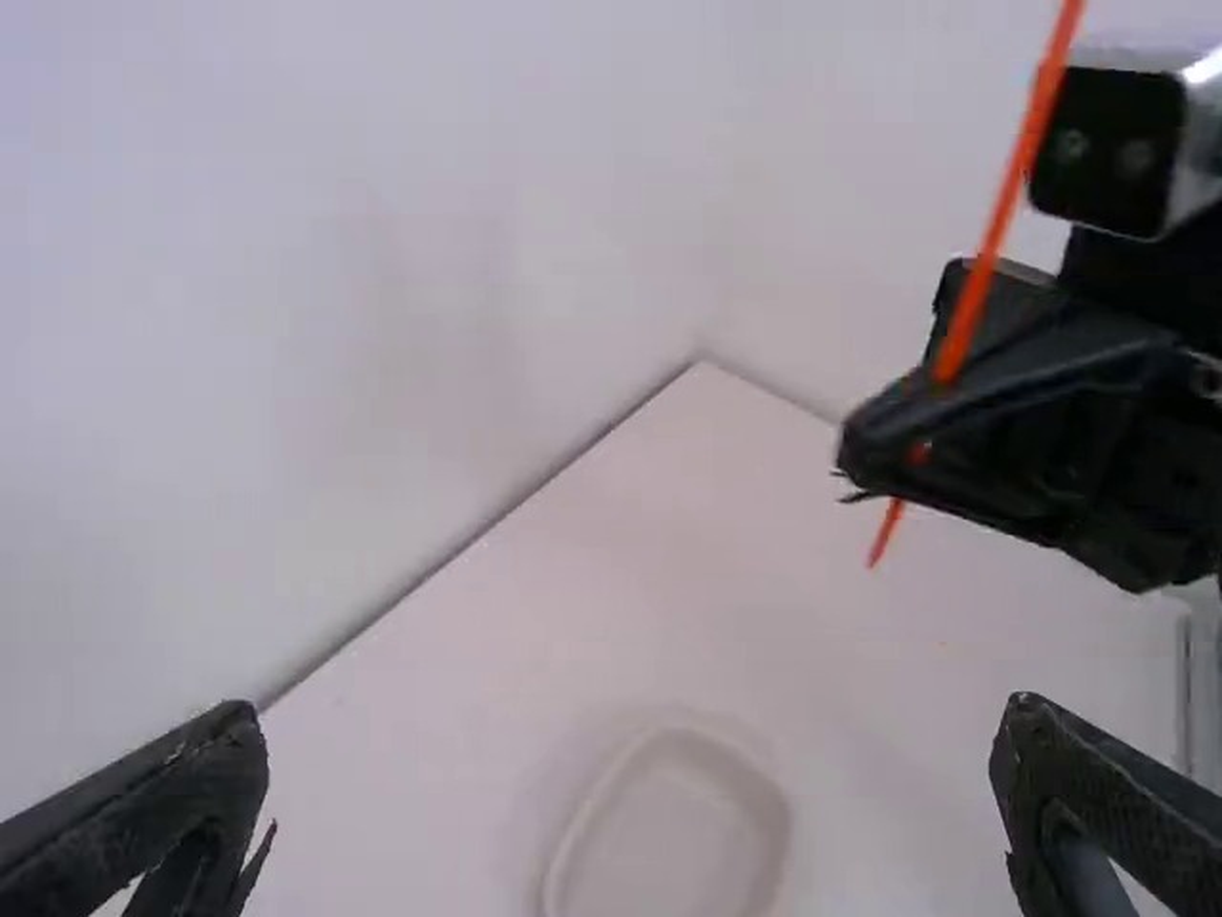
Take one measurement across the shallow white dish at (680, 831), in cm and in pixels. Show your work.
Physical size: about 16.6 cm
Edges: (571, 821), (789, 821)
Size in the image = 789 - 571 = 218 px
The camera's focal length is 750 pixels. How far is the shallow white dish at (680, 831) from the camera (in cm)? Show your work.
Distance from the camera = focal length * physical size / size in the image = 750 * 16.6 / 218 = 57.1 cm
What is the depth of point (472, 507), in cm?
74.3
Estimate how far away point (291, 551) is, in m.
0.55
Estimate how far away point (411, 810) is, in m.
0.54
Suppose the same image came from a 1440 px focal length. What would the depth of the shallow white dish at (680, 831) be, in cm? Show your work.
Distance from the camera = focal length * physical size / size in the image = 1440 * 16.6 / 218 = 109.7 cm
